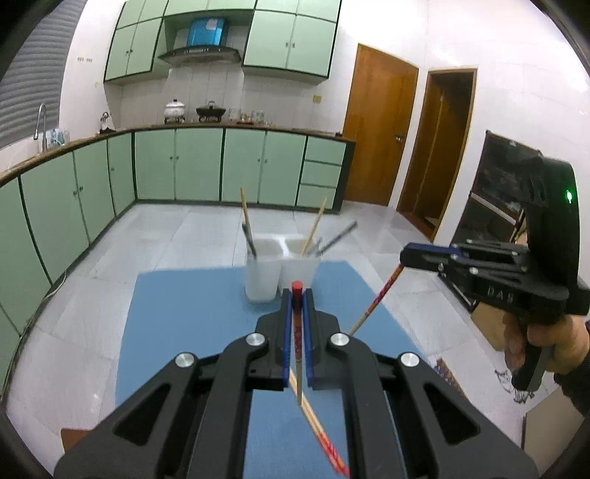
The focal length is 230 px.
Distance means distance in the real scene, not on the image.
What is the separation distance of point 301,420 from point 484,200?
64.27 inches

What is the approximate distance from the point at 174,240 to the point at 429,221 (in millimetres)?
3018

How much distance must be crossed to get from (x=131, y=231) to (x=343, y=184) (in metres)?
1.989

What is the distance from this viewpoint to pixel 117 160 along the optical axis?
55.05 inches

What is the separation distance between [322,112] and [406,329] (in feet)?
7.517

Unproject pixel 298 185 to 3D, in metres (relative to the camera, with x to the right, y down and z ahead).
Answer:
(0.017, -0.537, 2.111)

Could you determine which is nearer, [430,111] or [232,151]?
[232,151]

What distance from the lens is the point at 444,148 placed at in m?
2.421

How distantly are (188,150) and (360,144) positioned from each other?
1939 mm

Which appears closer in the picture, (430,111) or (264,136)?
(264,136)

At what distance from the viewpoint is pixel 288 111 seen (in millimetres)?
2198

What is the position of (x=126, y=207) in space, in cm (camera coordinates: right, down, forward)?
(-169.8, -34.0, 178.0)

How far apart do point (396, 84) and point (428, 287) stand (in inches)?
94.51

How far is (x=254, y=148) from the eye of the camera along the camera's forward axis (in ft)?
6.115

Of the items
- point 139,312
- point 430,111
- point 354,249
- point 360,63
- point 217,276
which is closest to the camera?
point 139,312

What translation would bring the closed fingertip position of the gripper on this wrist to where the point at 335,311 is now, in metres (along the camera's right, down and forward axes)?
(0.084, 0.118, 0.344)

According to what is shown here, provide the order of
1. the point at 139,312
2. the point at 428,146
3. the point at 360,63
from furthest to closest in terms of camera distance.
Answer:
the point at 428,146 > the point at 360,63 > the point at 139,312

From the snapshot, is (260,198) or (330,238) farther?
(260,198)

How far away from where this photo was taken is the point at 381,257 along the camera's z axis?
67.86 inches

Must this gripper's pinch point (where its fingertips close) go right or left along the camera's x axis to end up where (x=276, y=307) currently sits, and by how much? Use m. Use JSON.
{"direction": "left", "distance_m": 0.042}

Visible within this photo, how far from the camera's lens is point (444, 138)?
234.9cm

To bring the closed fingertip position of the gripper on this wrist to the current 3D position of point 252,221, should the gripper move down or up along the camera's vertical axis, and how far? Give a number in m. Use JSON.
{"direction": "up", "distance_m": 0.203}

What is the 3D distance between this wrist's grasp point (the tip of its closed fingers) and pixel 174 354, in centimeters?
31.9

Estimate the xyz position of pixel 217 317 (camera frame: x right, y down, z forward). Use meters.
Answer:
(-0.155, 0.149, 0.407)

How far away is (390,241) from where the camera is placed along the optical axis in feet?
6.624

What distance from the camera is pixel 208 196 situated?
2.032m

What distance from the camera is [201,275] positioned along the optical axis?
1.645 feet
